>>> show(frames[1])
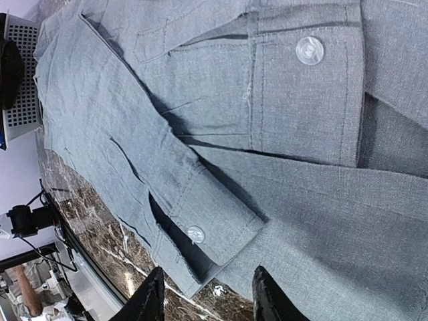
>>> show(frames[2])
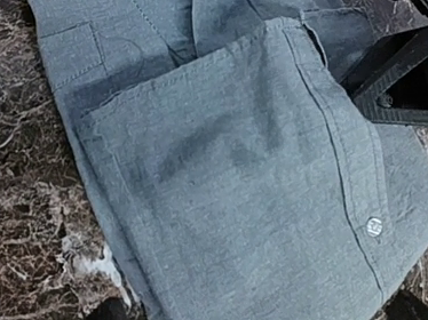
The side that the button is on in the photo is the right.
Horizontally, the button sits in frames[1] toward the right.
